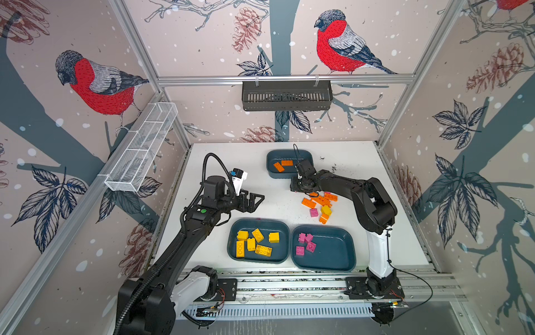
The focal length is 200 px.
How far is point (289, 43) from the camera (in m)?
0.885
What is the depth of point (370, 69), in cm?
95.9
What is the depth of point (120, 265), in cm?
74.1
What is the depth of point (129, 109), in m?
0.816
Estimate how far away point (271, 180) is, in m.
1.085
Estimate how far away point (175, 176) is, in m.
1.160
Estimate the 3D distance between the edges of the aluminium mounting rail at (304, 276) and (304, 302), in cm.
8.3
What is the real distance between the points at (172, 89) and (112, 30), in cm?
31.7
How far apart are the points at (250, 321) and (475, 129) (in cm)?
98.2
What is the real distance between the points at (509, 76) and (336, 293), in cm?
85.3
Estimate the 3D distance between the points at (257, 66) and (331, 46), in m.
0.343
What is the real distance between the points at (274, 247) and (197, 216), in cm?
40.1
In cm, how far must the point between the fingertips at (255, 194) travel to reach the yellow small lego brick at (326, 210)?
35.9
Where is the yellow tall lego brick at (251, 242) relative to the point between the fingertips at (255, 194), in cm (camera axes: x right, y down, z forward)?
-2.0, 20.3, 3.9
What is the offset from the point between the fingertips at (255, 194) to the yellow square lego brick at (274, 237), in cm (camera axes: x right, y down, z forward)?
7.4, 18.8, 5.3
